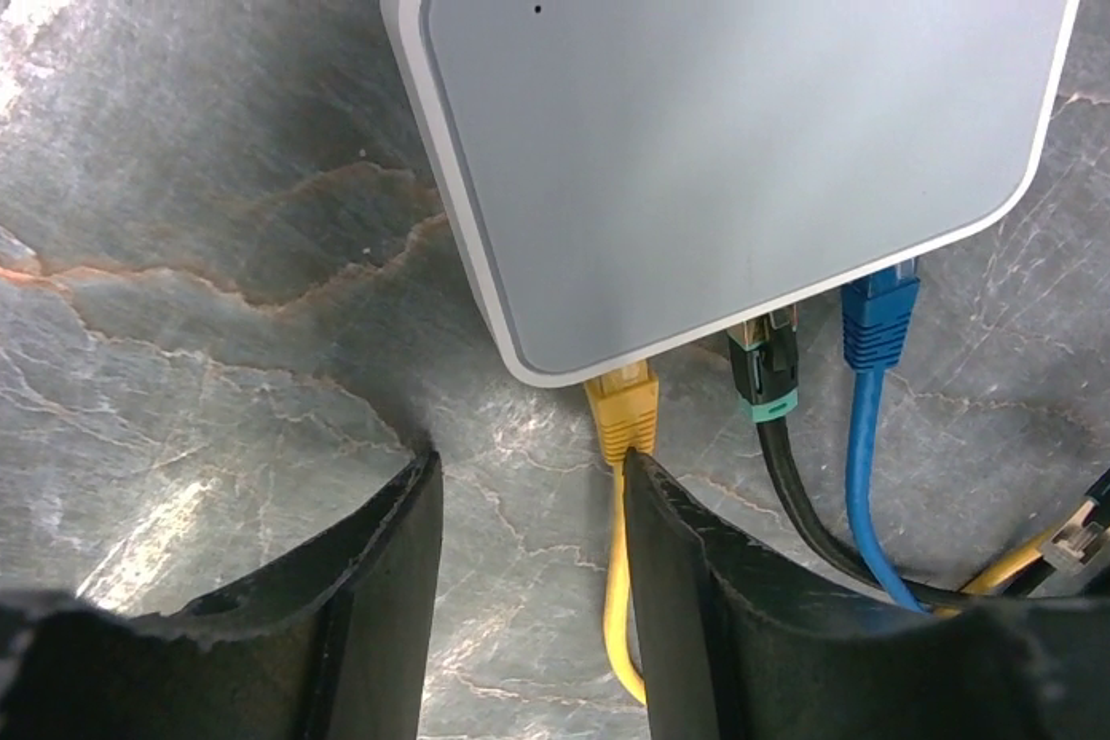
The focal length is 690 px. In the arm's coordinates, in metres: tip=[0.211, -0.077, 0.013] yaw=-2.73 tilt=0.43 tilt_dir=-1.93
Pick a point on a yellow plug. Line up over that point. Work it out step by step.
Yellow plug: pixel (622, 391)
Going straight down, the gripper lands at: (522, 448)
Offset right in the picture ≈ 0.016 m
Offset up in the picture ≈ 0.022 m
Picture right, in the arm's axes = (cos(yaw), sin(yaw)) = (cos(-2.73), sin(-2.73)) = (-0.916, -0.400)
Picture up, in the arm's axes = (-sin(yaw), cos(yaw)) = (0.400, -0.916)
Move = offset right * picture right + offset up * picture up = 0.016 * (-0.916, -0.400) + 0.022 * (0.400, -0.916) = (-0.006, -0.027) m
New position = tip + move = (0.211, -0.077) + (-0.006, -0.027) = (0.205, -0.104) m
Length of the move = sqrt((-0.006)^2 + (-0.027)^2) = 0.028 m
Lined up before moving (within 0.02 m)? 0.028 >= 0.02, so no
